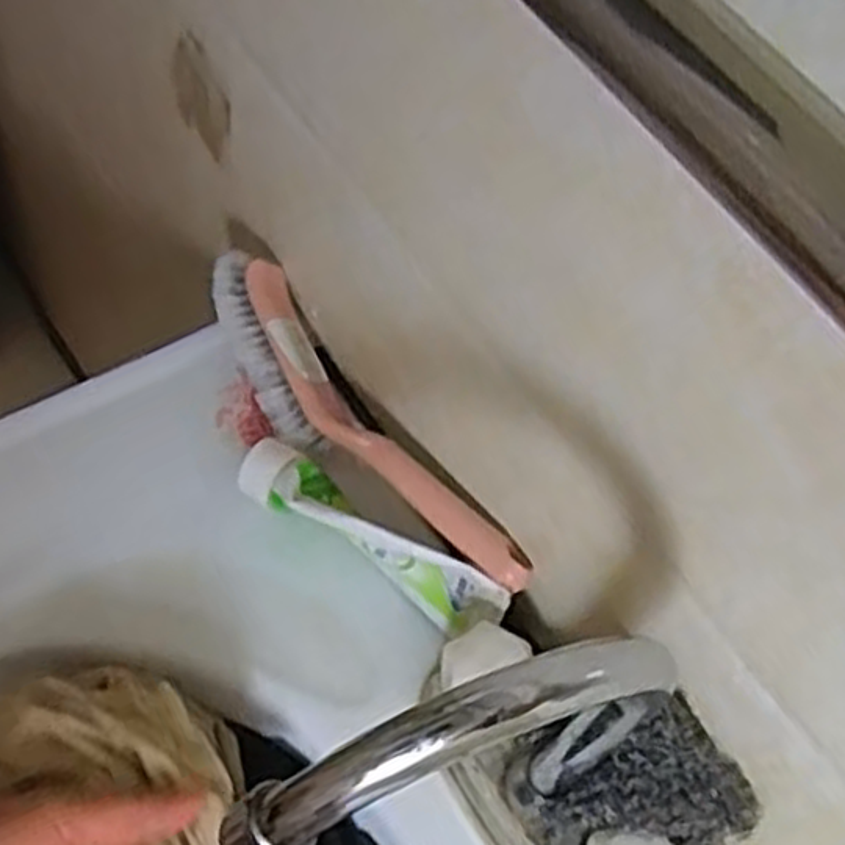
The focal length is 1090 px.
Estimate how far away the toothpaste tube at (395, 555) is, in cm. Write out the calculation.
Opposite edges: (248, 451), (498, 623)
Actual size parallel to the image plane: about 14.8 cm
Apparent size = sqrt((498 - 248)^2 + (623 - 451)^2) = 303 px
Distance = focal length * actual size / apparent size = 1090 * 14.8 / 303 = 53.2 cm
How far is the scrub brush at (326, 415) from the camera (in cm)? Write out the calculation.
Opposite edges: (221, 254), (510, 591)
Actual size parallel to the image plane: about 22.7 cm
Apparent size = sqrt((510 - 221)^2 + (591 - 254)^2) = 444 px
Distance = focal length * actual size / apparent size = 1090 * 22.7 / 444 = 55.7 cm
